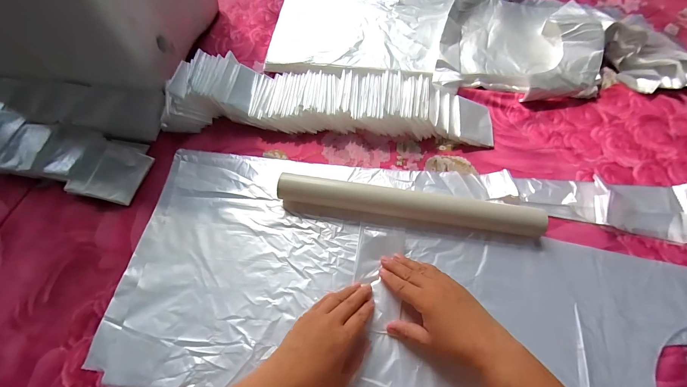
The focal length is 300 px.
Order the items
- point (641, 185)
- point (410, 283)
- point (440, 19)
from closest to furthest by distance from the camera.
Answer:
point (410, 283)
point (641, 185)
point (440, 19)

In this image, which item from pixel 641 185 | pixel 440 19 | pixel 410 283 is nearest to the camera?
pixel 410 283

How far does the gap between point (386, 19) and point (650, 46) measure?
467 millimetres

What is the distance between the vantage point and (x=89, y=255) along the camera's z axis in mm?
398

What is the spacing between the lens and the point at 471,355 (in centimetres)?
28.8

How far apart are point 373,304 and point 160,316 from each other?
261mm

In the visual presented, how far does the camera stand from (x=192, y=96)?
46.6 cm

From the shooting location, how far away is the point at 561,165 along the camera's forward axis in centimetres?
45.3

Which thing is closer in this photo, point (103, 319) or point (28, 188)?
point (103, 319)

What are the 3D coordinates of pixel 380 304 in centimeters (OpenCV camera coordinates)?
(4.6, 13.9, 37.0)

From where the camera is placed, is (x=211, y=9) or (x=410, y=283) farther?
(x=211, y=9)

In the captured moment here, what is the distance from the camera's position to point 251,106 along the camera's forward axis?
471 mm

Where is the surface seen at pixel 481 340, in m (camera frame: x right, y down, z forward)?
(0.135, 0.144, 0.288)

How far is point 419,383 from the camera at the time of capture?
328 millimetres

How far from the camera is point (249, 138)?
1.592ft

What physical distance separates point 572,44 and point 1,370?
929mm

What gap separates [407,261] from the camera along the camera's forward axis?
1.237 feet

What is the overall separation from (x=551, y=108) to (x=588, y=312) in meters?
0.328

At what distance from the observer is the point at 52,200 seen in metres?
0.429

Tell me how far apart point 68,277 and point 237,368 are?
260 mm

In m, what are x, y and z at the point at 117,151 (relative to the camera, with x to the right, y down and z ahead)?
(-0.340, -0.063, 0.445)

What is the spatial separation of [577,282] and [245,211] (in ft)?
1.460

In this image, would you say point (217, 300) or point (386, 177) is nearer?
point (217, 300)
